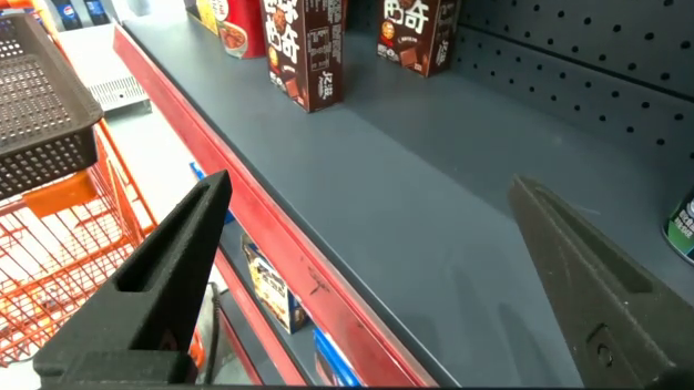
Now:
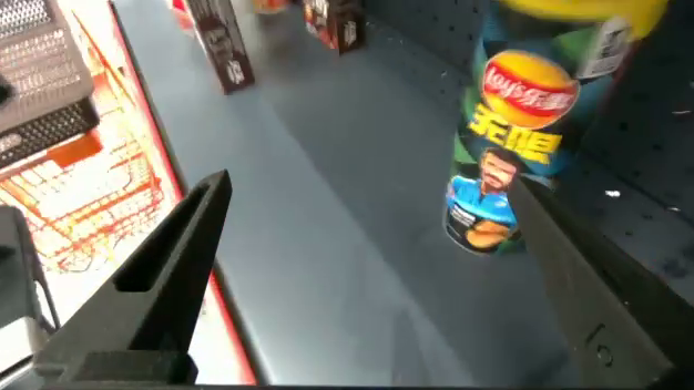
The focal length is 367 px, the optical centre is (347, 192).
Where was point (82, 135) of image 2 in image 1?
[73, 176]
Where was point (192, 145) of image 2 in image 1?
[286, 168]
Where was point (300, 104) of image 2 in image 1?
[401, 123]
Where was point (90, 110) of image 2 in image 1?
[91, 144]
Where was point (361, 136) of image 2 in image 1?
[490, 154]
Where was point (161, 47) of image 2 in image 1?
[201, 67]
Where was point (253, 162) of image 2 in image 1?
[375, 185]
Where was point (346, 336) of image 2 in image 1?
hidden
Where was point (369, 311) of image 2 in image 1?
hidden
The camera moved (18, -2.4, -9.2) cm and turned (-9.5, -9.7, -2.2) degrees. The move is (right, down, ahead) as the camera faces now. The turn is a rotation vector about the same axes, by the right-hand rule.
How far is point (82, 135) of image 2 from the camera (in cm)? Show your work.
Match in image 1: (73, 176)
Lens distortion: small
Corrected for the turn = (73, 176) rotated by (9.5, 9.7, 2.2) degrees = (157, 110)
Disparity in x = 157 - 82 = 75 px
Pixels from centre = 157 - 347 = -190 px
Depth = (focal length * move right - pixels from centre * move ahead) / disparity = (367 * 18 - (-190) * (-9.2)) / 75 = (6606 - 1748) / 75 = 4858 / 75 = 64.8 cm
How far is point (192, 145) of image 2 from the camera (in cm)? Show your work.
Match in image 1: (286, 168)
Lens distortion: small
Corrected for the turn = (286, 168) rotated by (9.5, 9.7, 2.2) degrees = (350, 105)
Disparity in x = 350 - 192 = 158 px
Pixels from centre = 350 - 347 = 3 px
Depth = (focal length * move right - pixels from centre * move ahead) / disparity = (367 * 18 - 3 * (-9.2)) / 158 = (6606 - (-27.6)) / 158 = 6633.6 / 158 = 42.0 cm
